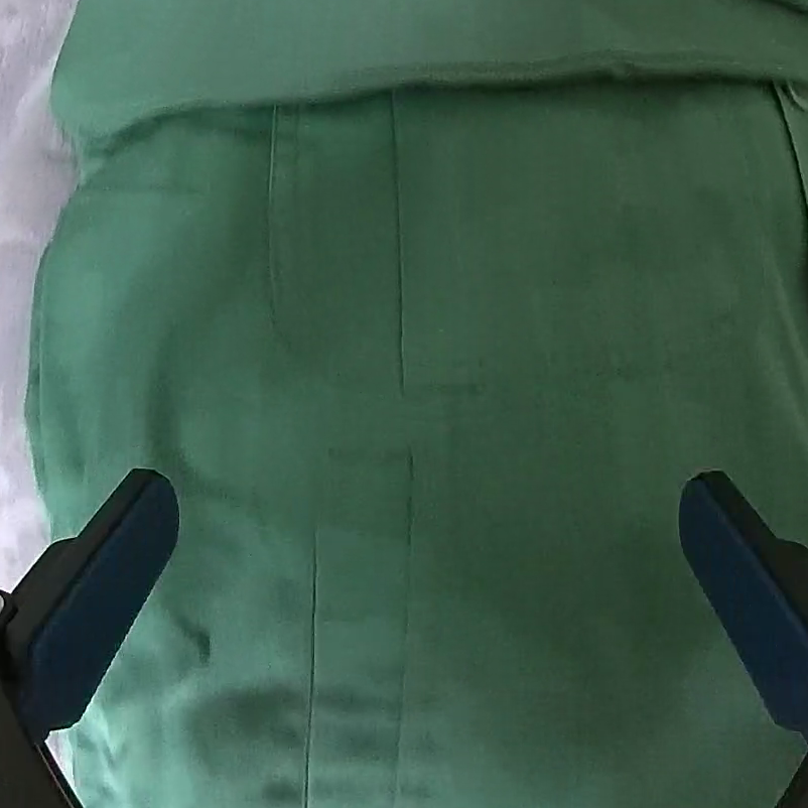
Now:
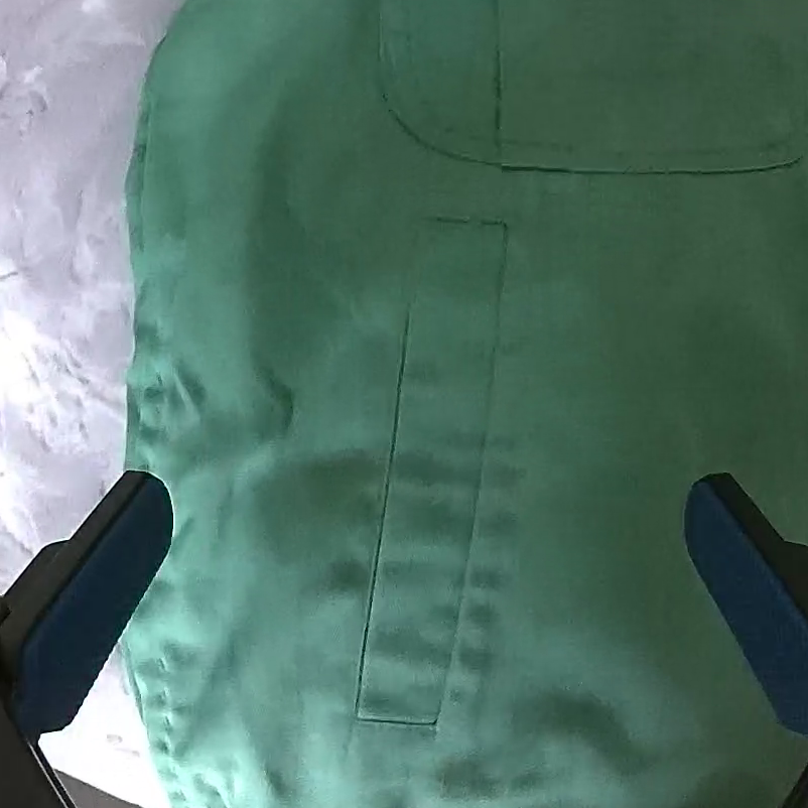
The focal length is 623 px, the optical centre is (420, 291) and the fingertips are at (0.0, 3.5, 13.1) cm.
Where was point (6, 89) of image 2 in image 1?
out of view
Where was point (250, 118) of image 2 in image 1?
[135, 350]
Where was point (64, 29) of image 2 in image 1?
out of view
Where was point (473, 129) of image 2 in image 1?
[372, 350]
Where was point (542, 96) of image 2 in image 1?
[450, 301]
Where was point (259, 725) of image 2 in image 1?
out of view
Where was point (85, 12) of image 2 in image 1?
out of view
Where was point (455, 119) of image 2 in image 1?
[353, 339]
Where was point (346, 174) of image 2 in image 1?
[240, 408]
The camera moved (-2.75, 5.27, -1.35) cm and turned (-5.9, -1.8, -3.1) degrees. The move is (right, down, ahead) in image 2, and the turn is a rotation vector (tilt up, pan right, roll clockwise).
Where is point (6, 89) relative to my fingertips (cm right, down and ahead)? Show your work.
Match in image 1: out of view, so can't triangulate
Depth by eye: about 21.6 cm
Right of the camera: about -18.0 cm
Down from the camera: about -8.8 cm
From the fingertips = (right, down, depth) - fingertips = (-18.0, -8.8, 21.6) - (0.0, 3.5, 13.1) = (-18.0, -12.3, 8.5) cm
Between the fingers? no
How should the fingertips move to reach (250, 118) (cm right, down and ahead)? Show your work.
Match in image 1: (135, 350)
Lens distortion: too large to triangulate
Depth by eye: about 20.5 cm
Right of the camera: about -5.9 cm
Down from the camera: about -6.0 cm
From the fingertips = (right, down, depth) - fingertips = (-5.9, -6.0, 20.5) - (0.0, 3.5, 13.1) = (-5.9, -9.5, 7.4) cm
Between the fingers? no
